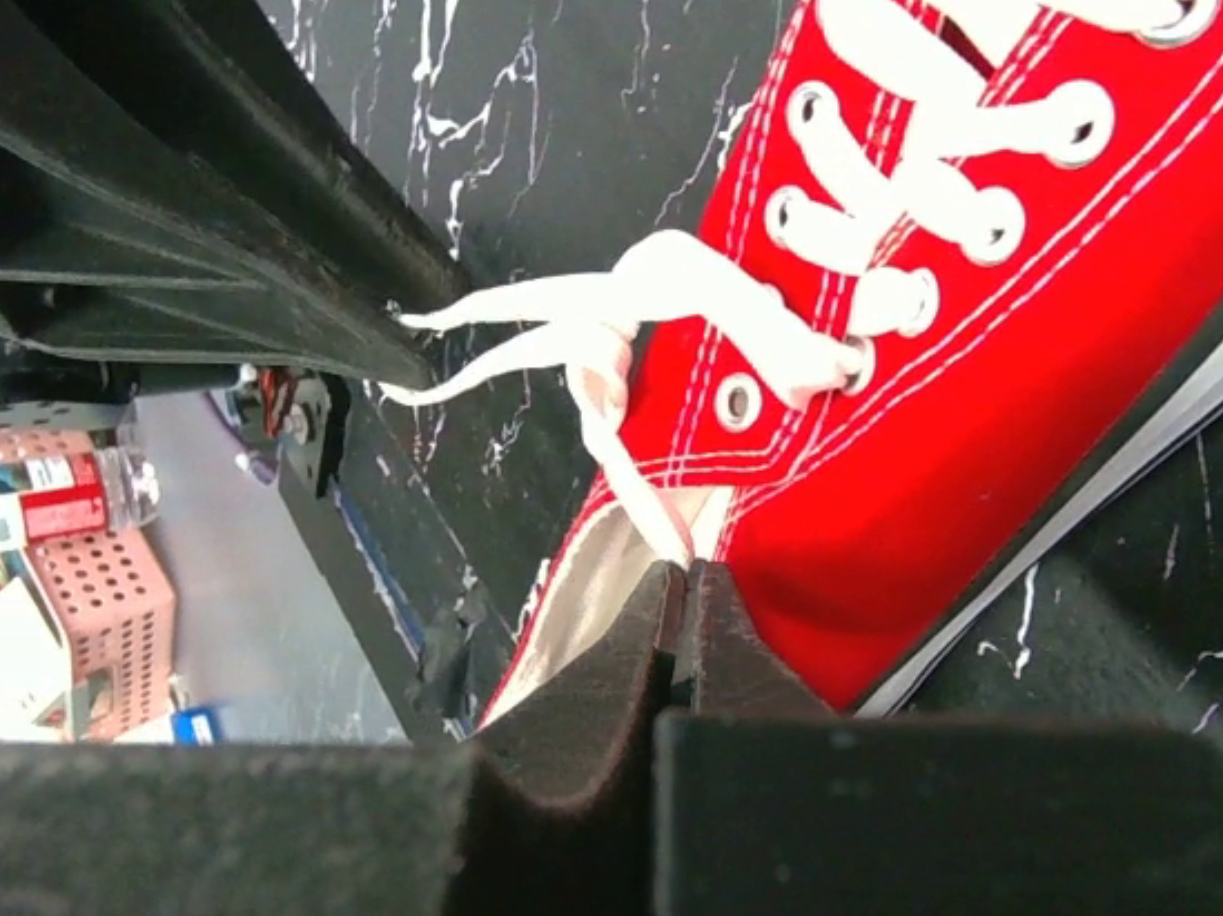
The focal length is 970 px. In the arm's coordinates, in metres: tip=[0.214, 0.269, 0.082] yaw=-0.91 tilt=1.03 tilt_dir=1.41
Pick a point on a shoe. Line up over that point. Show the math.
Shoe: pixel (1112, 128)
Where the gripper would land: (757, 561)
Gap right in the picture ≈ 0.054 m
Gap up in the picture ≈ 0.063 m
Picture right, in the arm's axes = (cos(yaw), sin(yaw)) = (cos(-0.91), sin(-0.91)) = (0.614, -0.790)
Picture up, in the arm's axes = (-sin(yaw), cos(yaw)) = (0.790, 0.614)
Move = gap right × picture right + gap up × picture up = 0.054 × (0.614, -0.790) + 0.063 × (0.790, 0.614) = (0.083, -0.004) m
Goal = tip + move = (0.214, 0.269) + (0.083, -0.004) = (0.297, 0.265) m
Distance to move = √(0.083² + (-0.004)²) = 0.083 m
Lined up before the move (within 0.02 m)? 0.083 ≥ 0.02, so no
